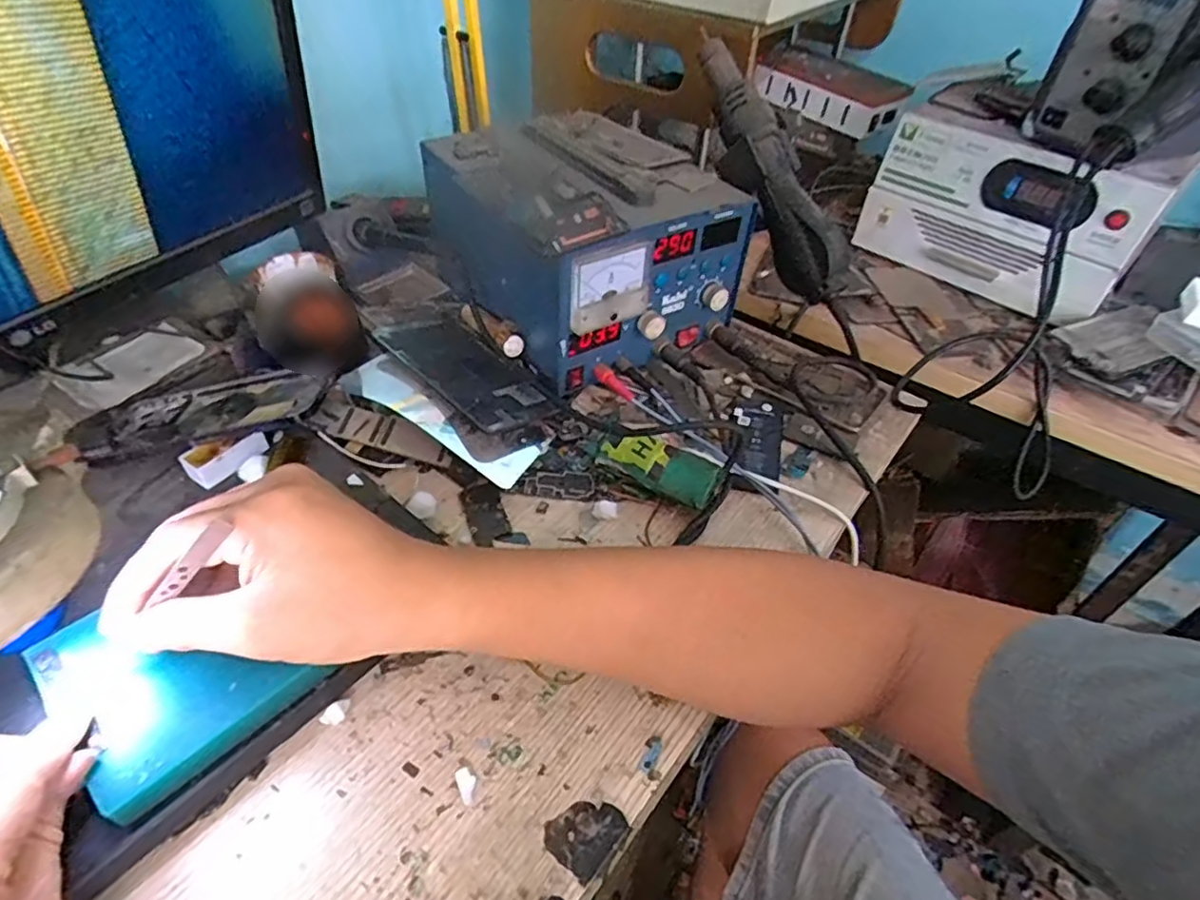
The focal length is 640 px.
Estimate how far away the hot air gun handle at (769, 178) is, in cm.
53.1
